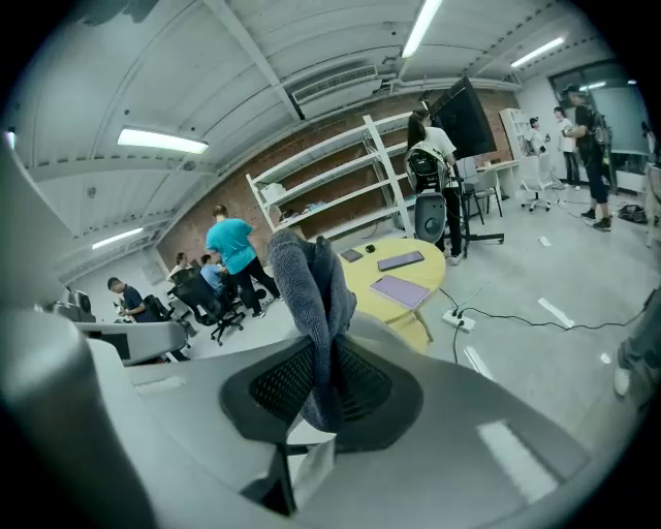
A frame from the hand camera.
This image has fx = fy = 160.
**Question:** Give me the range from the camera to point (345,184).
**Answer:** Close to 259.9 centimetres.

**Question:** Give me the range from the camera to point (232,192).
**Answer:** Close to 283.4 centimetres.

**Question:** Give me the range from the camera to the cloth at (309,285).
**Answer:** Close to 10.0 centimetres.

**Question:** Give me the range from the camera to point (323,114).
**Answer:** Close to 209.0 centimetres.

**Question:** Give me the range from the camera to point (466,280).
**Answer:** Close to 111.0 centimetres.

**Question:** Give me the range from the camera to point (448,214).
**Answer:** Close to 131.9 centimetres.

